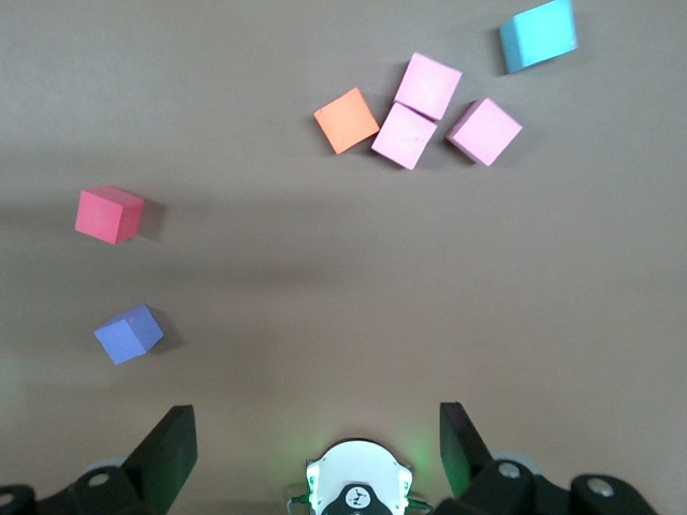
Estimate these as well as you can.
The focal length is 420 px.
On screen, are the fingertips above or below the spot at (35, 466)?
above

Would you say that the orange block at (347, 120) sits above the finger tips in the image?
yes

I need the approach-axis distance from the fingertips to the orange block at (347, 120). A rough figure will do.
38 centimetres

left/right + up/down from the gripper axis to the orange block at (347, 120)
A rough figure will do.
right: 2 centimetres, up: 19 centimetres

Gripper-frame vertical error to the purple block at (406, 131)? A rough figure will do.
up: 18 centimetres

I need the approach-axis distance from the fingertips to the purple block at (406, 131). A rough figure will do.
38 centimetres

